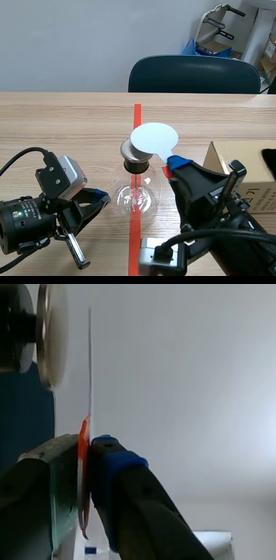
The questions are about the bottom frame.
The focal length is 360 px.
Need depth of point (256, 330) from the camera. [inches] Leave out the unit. 51.6
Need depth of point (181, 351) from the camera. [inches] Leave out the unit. 55.0
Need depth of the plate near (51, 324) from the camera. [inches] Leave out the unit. 5.4
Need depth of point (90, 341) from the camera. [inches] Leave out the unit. 53.0
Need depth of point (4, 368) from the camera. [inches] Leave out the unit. 5.3
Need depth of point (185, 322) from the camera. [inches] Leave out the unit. 50.2
